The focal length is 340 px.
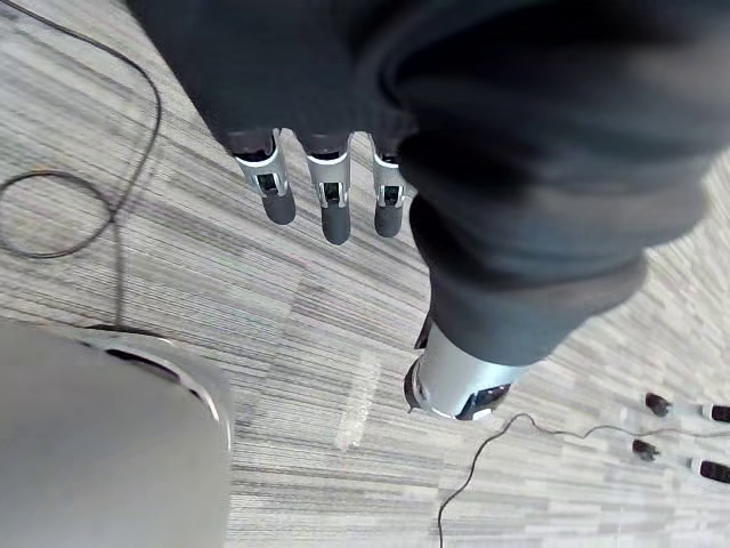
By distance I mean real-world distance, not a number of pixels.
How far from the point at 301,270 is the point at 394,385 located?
0.326 meters

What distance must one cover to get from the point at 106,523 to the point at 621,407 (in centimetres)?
153.9

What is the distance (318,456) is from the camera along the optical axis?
669 millimetres

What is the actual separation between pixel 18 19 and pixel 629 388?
1.802 m

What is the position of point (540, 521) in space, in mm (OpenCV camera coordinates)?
(491, 698, 1029)

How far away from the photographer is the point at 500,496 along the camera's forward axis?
3.095ft

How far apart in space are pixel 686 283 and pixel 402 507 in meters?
1.618

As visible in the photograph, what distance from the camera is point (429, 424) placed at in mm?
813

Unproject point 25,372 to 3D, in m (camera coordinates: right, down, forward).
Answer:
(-0.163, 0.041, 0.160)

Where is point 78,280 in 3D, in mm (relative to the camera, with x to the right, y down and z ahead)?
(-405, -7, 473)

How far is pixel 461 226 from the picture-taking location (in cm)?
7.4

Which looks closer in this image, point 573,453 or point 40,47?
point 40,47

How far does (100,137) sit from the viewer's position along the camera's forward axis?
0.483 meters

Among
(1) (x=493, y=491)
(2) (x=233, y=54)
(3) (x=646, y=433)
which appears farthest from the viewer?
(3) (x=646, y=433)

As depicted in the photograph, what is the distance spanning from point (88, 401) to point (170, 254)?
0.405 metres

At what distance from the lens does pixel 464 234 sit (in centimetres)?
7.5

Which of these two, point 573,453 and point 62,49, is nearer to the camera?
point 62,49

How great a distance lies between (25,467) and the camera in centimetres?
12.8

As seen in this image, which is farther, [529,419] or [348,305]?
[529,419]

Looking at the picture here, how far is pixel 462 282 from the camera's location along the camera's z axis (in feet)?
0.284

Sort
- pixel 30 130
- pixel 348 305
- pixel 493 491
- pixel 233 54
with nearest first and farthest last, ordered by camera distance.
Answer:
pixel 233 54 < pixel 30 130 < pixel 348 305 < pixel 493 491

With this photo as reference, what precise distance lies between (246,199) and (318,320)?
0.820 feet

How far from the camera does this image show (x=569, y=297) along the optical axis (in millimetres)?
80
